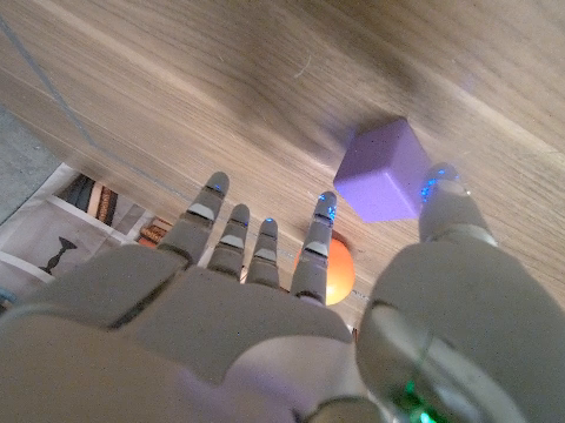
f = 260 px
How far does point (106, 61) lie from the point of view of this shot?
approx. 26.0 cm

How much more remote from the camera is point (244, 166) than the purple block located at (383, 173)?
approx. 15.1 cm

How far does the camera sit from point (114, 207)?
approx. 70.9 cm

